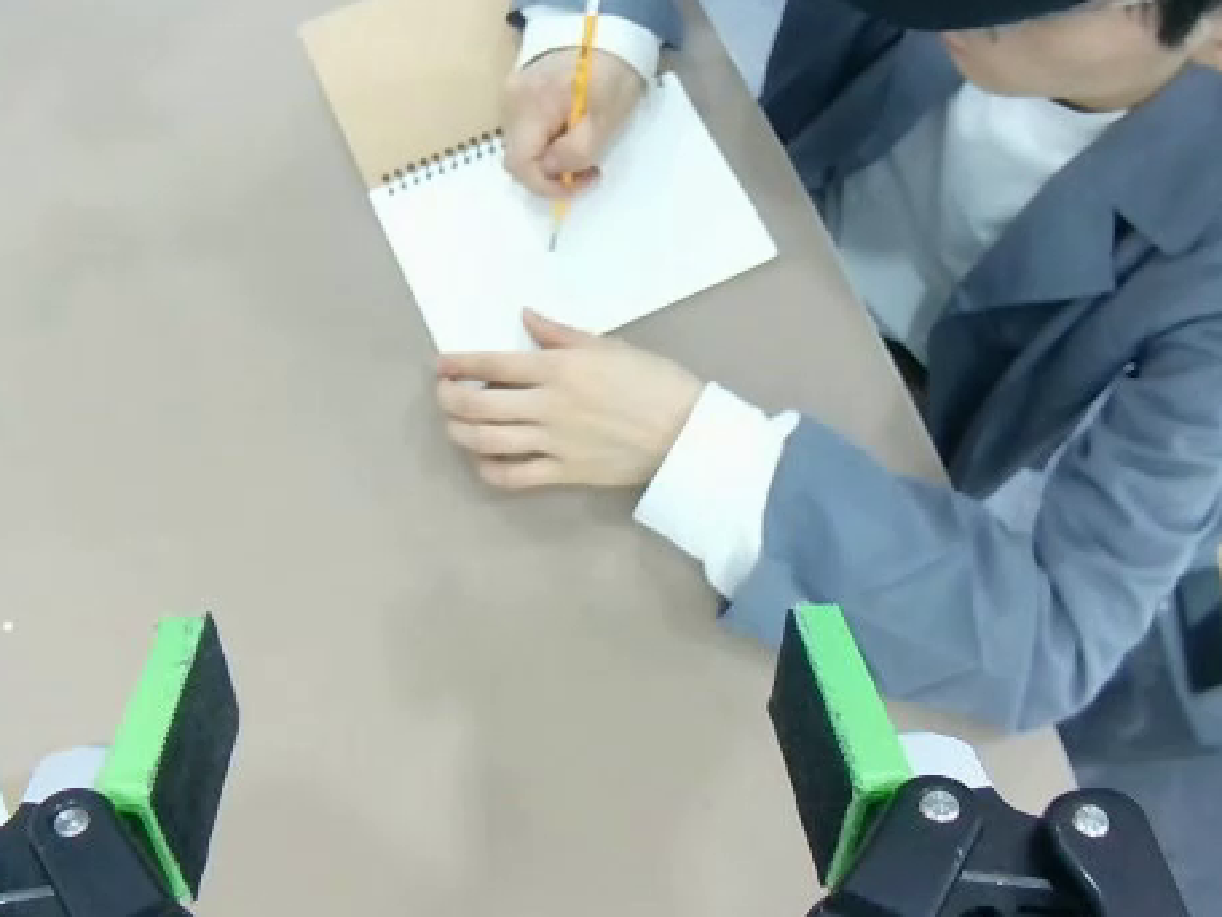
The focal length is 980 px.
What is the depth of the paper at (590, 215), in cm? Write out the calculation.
Real size ≈ 20.6 cm
Endpoints: (412, 291), (721, 161)
Apparent size = √((721 − 412)² + (291 − 161)²) = 335 px
Distance = focal length × real size ÷ apparent size = 980 × 20.6 ÷ 335 = 60.3 cm
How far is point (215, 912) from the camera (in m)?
0.468
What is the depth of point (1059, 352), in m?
0.556
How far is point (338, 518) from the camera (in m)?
0.527
